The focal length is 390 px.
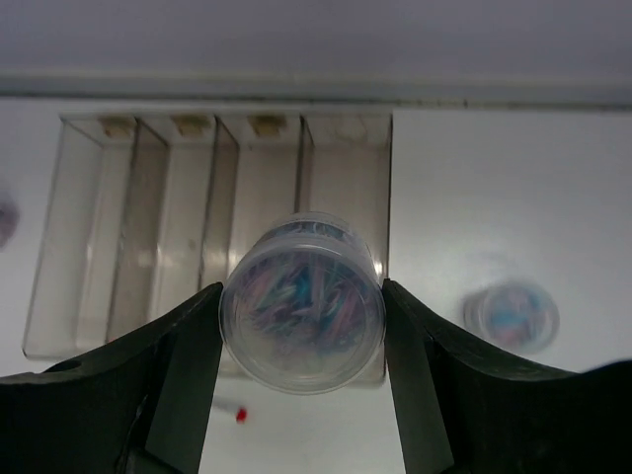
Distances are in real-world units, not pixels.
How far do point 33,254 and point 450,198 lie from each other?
0.444 meters

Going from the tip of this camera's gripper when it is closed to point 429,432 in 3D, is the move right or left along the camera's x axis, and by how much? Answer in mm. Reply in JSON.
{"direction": "right", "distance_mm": 30}

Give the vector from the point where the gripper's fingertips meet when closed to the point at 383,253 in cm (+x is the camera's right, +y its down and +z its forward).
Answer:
(6.8, -0.6, 22.7)

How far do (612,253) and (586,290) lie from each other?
0.044 m

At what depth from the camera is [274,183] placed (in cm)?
40.3

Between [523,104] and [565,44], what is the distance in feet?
0.205

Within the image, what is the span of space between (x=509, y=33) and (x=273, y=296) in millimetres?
338

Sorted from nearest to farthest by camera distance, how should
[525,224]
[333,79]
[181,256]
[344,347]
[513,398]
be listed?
[513,398], [344,347], [525,224], [181,256], [333,79]

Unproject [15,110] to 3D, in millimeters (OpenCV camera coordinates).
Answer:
(-363, -155, 462)

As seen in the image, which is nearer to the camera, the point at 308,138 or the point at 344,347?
the point at 344,347

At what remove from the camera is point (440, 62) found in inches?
15.22

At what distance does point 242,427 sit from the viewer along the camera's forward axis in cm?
35.9

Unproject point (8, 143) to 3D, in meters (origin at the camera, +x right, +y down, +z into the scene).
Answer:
(-0.363, -0.112, 0.452)

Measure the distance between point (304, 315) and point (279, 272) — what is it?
0.060ft

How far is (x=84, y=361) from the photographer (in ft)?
0.252

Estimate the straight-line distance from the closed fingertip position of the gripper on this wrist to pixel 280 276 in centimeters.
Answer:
1.4

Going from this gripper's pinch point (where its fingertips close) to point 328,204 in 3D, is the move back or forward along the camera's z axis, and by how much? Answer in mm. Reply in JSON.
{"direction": "forward", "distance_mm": 242}

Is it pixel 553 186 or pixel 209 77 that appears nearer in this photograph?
pixel 553 186

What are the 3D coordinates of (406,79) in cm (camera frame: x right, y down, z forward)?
(9.5, -17.2, 41.7)

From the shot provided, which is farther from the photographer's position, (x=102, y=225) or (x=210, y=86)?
(x=210, y=86)

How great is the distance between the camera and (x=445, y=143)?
39.4 cm

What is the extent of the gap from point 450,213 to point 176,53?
0.329 m

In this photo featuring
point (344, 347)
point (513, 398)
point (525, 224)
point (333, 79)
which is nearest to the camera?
point (513, 398)

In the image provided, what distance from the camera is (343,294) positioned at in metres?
0.141

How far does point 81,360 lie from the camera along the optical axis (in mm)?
78

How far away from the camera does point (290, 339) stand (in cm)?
14.2

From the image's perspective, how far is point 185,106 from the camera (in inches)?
17.45
